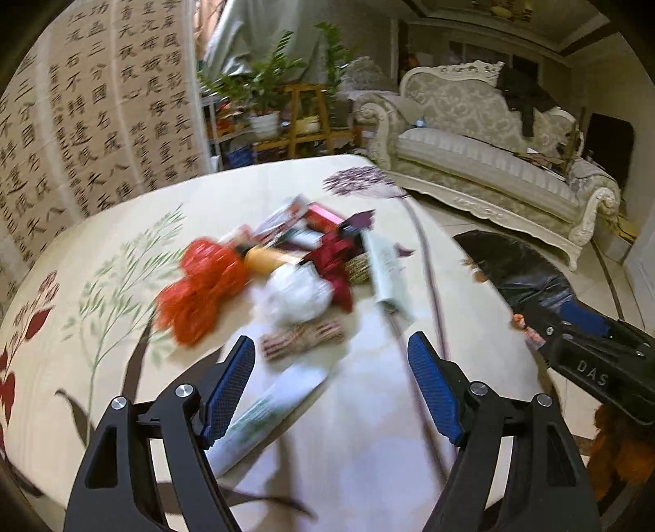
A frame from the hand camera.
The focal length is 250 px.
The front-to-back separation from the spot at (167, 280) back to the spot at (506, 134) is 113.2 centimetres.
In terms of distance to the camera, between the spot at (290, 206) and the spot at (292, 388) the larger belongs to the spot at (290, 206).
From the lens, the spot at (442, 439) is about 11.1 centimetres away.
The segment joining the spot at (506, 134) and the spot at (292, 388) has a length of 215.7 centimetres.
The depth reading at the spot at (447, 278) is 20.3 centimetres.
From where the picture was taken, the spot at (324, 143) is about 122.0 centimetres away.
